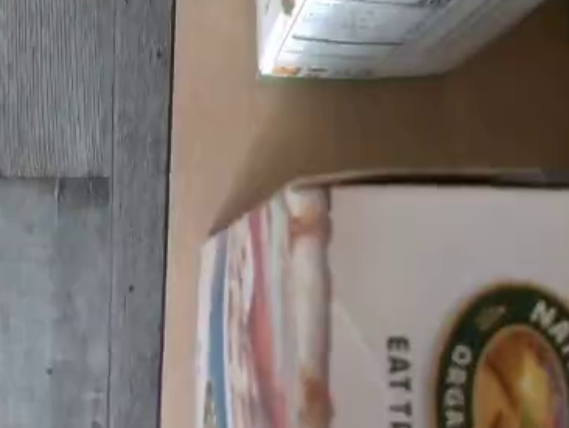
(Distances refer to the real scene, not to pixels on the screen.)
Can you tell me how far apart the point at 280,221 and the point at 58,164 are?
0.931 feet

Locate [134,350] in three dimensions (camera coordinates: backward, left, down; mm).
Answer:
(-387, 62, 57)

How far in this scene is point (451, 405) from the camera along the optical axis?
0.11 metres

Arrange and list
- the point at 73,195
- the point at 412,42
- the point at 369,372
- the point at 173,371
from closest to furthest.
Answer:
1. the point at 369,372
2. the point at 412,42
3. the point at 173,371
4. the point at 73,195

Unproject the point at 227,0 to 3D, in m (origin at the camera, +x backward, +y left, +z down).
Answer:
(-0.320, 0.019, -0.073)

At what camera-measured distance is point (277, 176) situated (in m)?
0.32

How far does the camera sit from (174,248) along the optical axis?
315 millimetres

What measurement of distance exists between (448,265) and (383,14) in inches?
5.24

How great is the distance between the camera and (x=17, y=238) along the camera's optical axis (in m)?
0.39

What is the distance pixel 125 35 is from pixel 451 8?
20.0cm

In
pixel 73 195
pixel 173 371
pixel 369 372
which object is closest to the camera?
pixel 369 372

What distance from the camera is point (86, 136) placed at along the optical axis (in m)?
0.39

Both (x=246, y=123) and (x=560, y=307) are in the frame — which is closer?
(x=560, y=307)

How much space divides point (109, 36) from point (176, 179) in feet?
0.36

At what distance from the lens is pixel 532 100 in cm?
32.7

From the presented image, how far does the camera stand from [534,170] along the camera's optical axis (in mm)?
318

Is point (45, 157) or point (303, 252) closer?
point (303, 252)

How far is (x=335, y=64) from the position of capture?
0.968 ft

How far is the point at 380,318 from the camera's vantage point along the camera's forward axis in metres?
0.11

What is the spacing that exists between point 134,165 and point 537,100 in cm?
16.4

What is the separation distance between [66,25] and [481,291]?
31.8cm

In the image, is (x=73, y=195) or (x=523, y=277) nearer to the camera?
(x=523, y=277)

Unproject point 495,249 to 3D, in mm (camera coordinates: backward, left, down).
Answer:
(-115, -25, 4)
